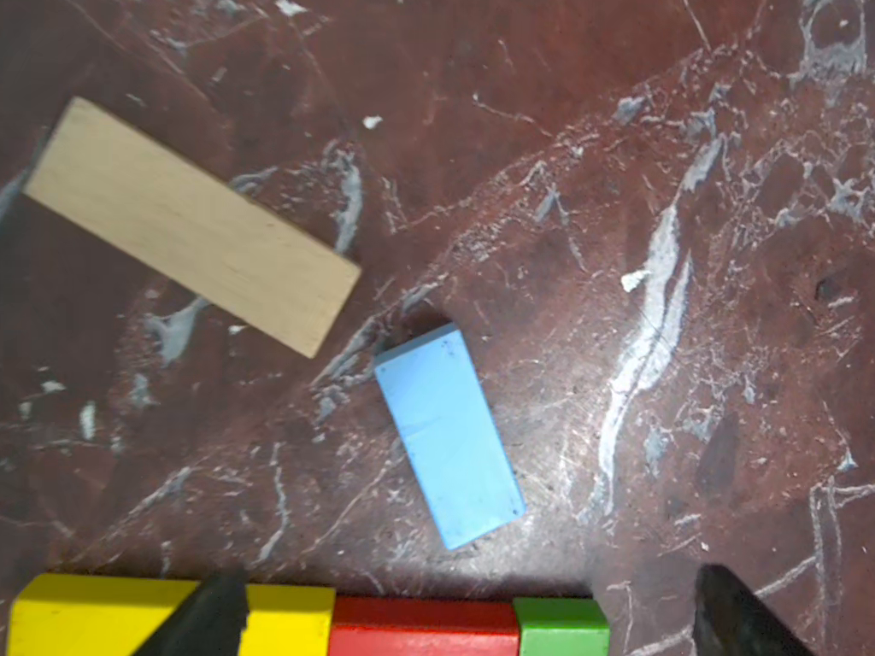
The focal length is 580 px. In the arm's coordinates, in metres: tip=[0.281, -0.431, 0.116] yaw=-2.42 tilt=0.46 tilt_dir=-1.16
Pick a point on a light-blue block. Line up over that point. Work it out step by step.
Light-blue block: at (425, 372)
Where the gripper would land: (427, 430)
Offset right in the image ≈ 0.000 m
Offset up in the image ≈ 0.016 m
Image right, in the arm's axes = (cos(yaw), sin(yaw)) = (cos(-2.42), sin(-2.42)) = (-0.751, -0.661)
Image up, in the arm's axes = (-sin(yaw), cos(yaw)) = (0.661, -0.751)
Move = offset right × image right + offset up × image up = 0.000 × (-0.751, -0.661) + 0.016 × (0.661, -0.751) = (0.011, -0.012) m
Goal = tip + move = (0.281, -0.431) + (0.011, -0.012) = (0.292, -0.443) m
Distance to move = √(0.011² + (-0.012)²) = 0.016 m
Lined up already (within 0.02 m)? 0.016 < 0.02, so yes
